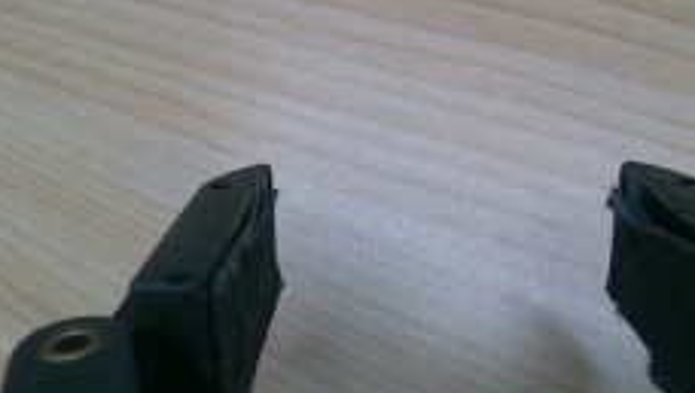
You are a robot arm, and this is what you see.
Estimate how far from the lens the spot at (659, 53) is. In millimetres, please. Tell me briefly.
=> The spot at (659, 53) appears at a camera distance of 146 millimetres.
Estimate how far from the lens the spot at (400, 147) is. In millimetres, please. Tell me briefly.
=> The spot at (400, 147) appears at a camera distance of 135 millimetres.
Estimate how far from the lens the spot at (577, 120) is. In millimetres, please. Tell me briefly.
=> The spot at (577, 120) appears at a camera distance of 137 millimetres.
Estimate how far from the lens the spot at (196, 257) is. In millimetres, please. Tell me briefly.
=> The spot at (196, 257) appears at a camera distance of 71 millimetres.
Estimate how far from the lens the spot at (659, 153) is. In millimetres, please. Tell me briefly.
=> The spot at (659, 153) appears at a camera distance of 133 millimetres.
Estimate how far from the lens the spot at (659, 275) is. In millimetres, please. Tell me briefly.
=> The spot at (659, 275) appears at a camera distance of 78 millimetres.
